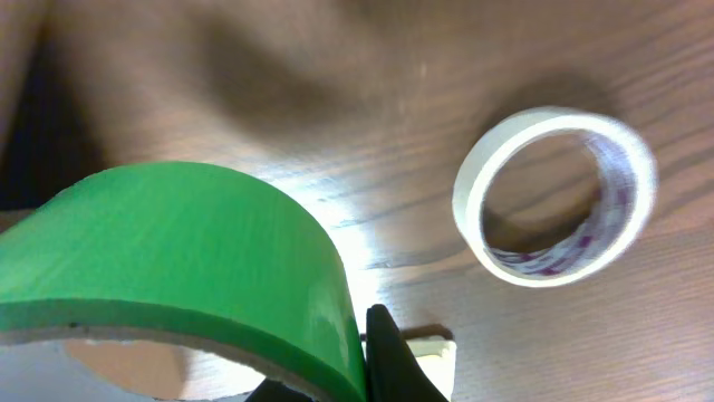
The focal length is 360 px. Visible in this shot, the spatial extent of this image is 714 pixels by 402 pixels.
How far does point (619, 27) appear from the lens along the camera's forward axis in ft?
0.576

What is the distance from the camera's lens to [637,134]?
0.195 m

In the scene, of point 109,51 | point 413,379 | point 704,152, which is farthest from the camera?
point 704,152

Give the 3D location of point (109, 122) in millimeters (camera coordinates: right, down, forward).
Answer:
(-124, -39, 183)

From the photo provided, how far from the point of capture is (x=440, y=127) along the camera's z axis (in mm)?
190

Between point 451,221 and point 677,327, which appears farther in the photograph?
point 677,327

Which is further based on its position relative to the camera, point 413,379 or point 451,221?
point 451,221

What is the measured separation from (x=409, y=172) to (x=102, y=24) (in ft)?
0.544

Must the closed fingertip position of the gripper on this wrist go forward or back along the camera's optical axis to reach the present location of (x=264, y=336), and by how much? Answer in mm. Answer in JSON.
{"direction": "back", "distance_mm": 39}

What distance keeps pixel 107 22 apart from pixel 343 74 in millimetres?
112

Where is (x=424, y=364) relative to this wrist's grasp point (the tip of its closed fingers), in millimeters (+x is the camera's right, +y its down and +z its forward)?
(45, 70, 134)

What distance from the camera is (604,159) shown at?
190mm

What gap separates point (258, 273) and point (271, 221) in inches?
0.71

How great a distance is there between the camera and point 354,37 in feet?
0.569

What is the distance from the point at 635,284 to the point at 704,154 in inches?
3.36

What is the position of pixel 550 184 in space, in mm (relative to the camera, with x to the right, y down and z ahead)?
(111, -8, 203)

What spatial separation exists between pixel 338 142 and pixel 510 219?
0.109 metres

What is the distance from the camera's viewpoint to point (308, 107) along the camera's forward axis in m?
0.184

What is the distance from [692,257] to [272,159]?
0.261 metres

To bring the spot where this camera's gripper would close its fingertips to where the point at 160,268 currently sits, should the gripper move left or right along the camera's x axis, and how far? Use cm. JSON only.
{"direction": "left", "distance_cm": 3.0}

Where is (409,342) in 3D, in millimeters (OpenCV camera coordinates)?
(36, 92, 232)

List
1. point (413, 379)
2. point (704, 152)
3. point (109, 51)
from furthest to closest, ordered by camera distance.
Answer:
point (704, 152), point (109, 51), point (413, 379)

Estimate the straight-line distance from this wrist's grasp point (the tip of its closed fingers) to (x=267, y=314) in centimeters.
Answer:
4.1

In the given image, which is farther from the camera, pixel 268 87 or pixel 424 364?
pixel 424 364

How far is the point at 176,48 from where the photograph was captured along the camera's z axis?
0.173m

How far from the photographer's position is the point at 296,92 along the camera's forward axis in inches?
7.15

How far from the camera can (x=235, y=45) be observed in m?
0.173
